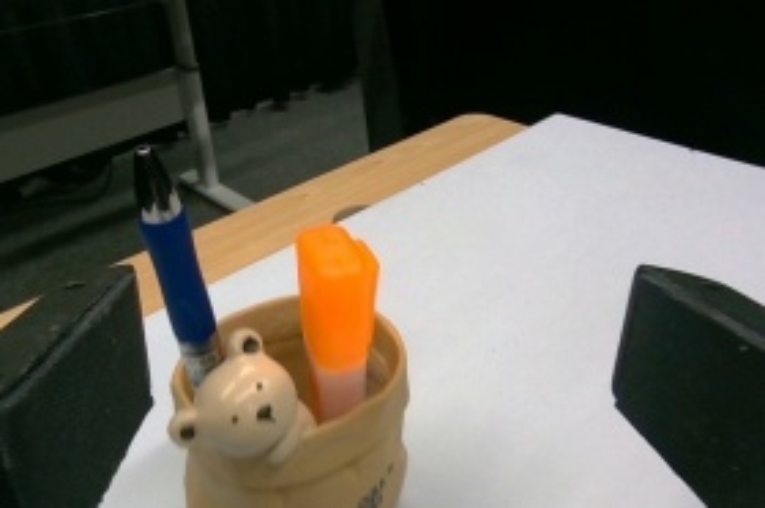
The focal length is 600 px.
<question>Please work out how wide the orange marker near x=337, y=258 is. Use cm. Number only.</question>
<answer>1.9</answer>
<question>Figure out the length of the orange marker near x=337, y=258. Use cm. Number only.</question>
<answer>5.7</answer>
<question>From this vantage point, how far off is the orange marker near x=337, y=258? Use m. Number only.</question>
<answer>0.157</answer>
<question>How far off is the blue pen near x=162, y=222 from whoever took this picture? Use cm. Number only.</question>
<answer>13.6</answer>
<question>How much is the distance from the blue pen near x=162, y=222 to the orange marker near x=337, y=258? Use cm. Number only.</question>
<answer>4.6</answer>
